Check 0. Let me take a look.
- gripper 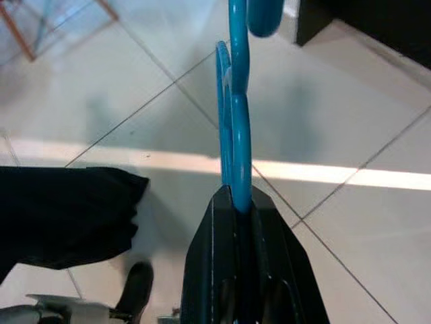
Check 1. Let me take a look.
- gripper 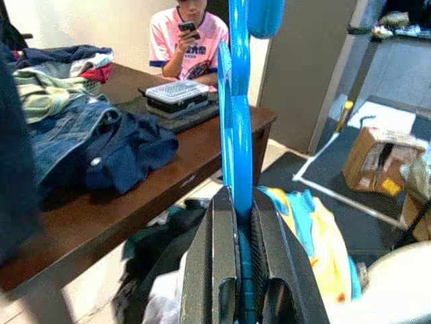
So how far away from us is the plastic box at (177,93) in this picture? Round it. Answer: The plastic box at (177,93) is at a depth of 0.64 metres.
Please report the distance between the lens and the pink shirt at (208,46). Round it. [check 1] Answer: The z-distance from the camera to the pink shirt at (208,46) is 1.42 metres.
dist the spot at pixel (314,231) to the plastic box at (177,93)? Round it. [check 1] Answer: Measured point to point, the spot at pixel (314,231) and the plastic box at (177,93) are 0.42 metres apart.
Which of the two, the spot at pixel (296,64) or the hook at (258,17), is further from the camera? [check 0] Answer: Between the spot at pixel (296,64) and the hook at (258,17), the object deeper in the scene is the spot at pixel (296,64).
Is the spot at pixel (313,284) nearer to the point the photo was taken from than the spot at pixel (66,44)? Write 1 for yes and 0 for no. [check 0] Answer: 1
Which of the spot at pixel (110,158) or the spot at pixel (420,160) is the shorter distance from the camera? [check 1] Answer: Between the spot at pixel (420,160) and the spot at pixel (110,158), the nearer to the camera turns out to be the spot at pixel (110,158).
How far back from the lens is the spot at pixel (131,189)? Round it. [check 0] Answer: The range from the camera to the spot at pixel (131,189) is 0.80 metres.
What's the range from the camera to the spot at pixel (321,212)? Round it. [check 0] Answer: The distance between the camera and the spot at pixel (321,212) comes out to 0.74 metres.
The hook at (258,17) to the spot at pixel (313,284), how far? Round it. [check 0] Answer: A straight line from the hook at (258,17) to the spot at pixel (313,284) would be 0.07 metres long.
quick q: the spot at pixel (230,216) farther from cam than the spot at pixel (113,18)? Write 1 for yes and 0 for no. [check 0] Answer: 0
